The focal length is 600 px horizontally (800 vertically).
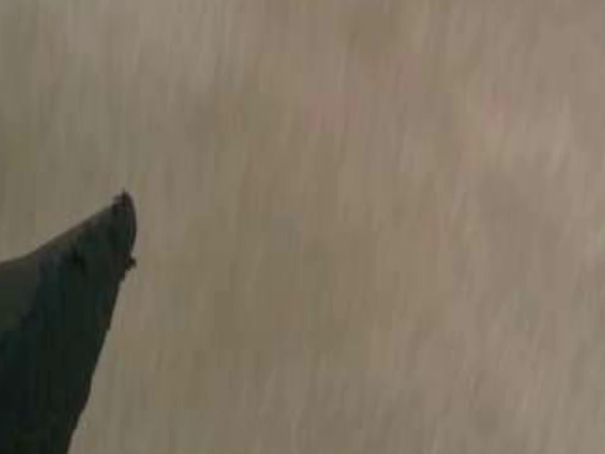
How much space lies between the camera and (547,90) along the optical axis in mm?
505

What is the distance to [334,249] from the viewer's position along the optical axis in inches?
15.15

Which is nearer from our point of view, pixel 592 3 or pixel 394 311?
pixel 394 311

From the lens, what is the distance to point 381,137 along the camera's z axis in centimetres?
43.8

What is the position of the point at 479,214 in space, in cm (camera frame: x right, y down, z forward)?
(12.7, -0.7, 42.5)

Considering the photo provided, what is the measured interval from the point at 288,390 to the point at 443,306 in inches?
4.45

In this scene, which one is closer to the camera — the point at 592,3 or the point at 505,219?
the point at 505,219

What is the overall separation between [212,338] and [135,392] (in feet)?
0.153

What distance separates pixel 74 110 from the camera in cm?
39.1

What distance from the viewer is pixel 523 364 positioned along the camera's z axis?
375 millimetres

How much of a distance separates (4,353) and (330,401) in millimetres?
270

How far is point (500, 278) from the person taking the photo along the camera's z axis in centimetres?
40.3

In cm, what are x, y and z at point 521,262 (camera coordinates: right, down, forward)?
(15.4, 1.9, 41.3)

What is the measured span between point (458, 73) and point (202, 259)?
254 millimetres

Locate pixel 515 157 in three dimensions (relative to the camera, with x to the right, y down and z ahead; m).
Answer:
(0.166, -0.041, 0.459)

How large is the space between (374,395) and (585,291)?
0.178 m

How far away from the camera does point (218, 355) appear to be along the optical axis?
0.337 meters

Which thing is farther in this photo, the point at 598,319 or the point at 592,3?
the point at 592,3

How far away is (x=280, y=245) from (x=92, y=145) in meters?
0.127

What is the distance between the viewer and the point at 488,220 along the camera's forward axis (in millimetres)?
424

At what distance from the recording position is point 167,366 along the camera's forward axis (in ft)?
1.075
